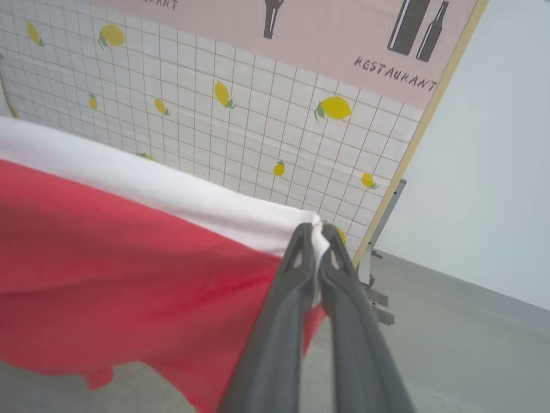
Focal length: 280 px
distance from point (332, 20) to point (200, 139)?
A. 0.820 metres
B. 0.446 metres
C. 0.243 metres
B
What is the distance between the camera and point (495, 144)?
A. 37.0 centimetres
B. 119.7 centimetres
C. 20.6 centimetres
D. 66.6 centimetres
D
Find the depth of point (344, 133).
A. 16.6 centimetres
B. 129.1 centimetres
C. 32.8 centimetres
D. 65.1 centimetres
D
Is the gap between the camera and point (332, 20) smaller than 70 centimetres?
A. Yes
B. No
A
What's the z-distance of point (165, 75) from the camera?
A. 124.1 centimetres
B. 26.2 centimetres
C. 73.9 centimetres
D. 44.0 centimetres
C
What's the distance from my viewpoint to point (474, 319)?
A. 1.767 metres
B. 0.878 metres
B
